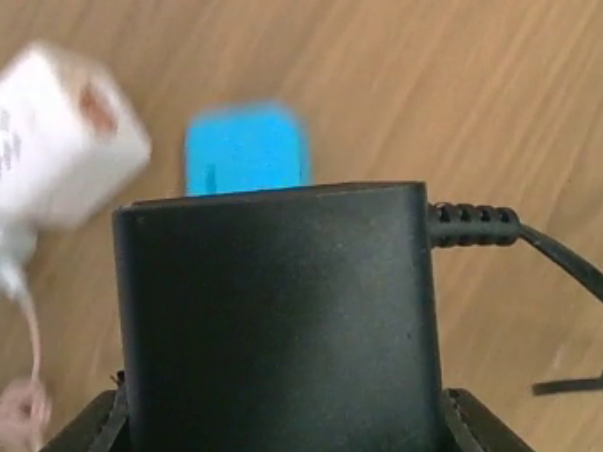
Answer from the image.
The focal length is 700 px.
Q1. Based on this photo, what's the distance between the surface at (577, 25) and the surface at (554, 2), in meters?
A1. approximately 0.013 m

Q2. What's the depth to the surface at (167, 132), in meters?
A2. approximately 0.334 m

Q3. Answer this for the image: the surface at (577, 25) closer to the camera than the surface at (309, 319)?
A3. no

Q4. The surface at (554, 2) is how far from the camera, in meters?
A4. approximately 0.273 m

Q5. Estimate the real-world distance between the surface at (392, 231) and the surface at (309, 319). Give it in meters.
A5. approximately 0.013 m

